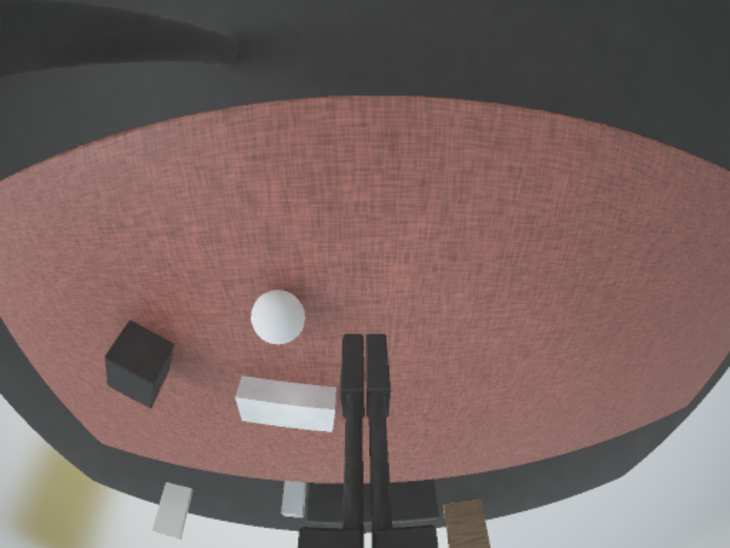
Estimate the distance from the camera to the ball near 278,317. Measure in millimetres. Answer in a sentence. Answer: The depth is 225 mm.
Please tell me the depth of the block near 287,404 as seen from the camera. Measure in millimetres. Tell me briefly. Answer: Approximately 300 mm.
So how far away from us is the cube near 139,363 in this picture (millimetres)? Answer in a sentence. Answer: I'd estimate 250 mm.
